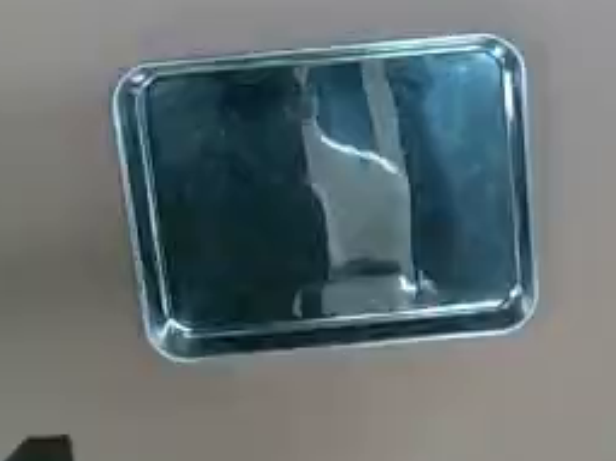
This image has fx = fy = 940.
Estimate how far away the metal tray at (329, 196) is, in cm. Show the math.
Actual size ≈ 26.5 cm
Opposite edges: (129, 213), (526, 180)
Size in pixels = √((526 - 129)² + (213 - 180)²) = 398 px
Depth = focal length · actual size / size in pixels = 940 · 26.5 / 398 = 62.6 cm
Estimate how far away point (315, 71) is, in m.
0.610
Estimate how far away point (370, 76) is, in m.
0.612
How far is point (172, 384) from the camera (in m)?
0.650
